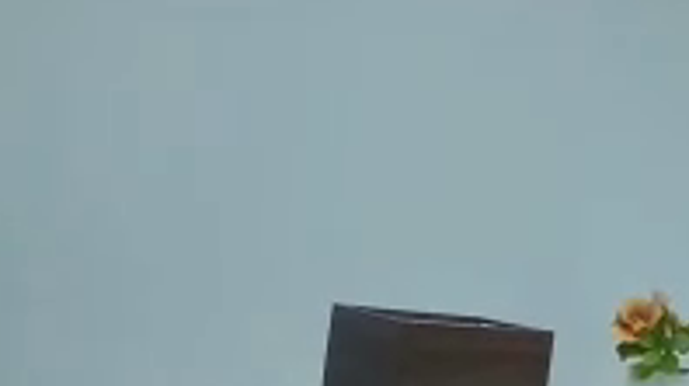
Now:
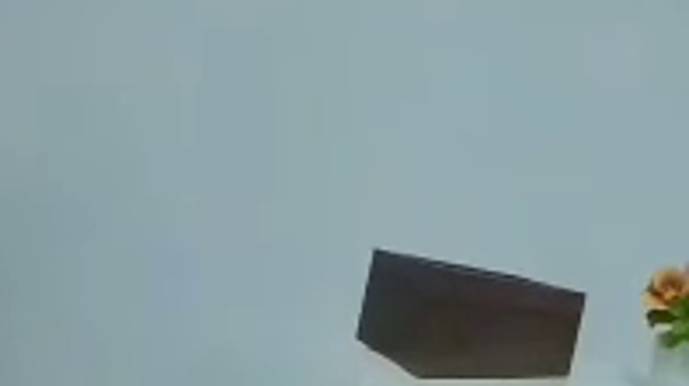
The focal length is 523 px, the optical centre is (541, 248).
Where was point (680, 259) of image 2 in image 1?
[648, 291]
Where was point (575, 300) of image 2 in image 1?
[543, 339]
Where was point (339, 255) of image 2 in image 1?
[304, 313]
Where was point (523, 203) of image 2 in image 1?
[490, 238]
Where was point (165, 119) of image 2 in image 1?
[122, 178]
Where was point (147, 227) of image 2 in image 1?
[111, 289]
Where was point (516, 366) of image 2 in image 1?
out of view
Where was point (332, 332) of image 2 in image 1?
out of view
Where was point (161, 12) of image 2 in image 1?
[113, 68]
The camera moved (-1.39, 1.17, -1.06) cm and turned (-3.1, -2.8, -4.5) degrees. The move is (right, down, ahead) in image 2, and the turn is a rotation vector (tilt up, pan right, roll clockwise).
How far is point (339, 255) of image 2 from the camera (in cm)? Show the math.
Match in image 1: (304, 313)
Lens distortion: too large to triangulate
Estimated depth ≈ 118.4 cm
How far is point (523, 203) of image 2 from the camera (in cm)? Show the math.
Match in image 1: (490, 238)
Lens distortion: small
Corrected for the turn = (490, 238) rotated by (3.1, 2.8, 4.5) degrees = (518, 207)
Shift in x = 518 - 523 = -5 px, too small to triangulate
Estimated depth ≈ 128.1 cm
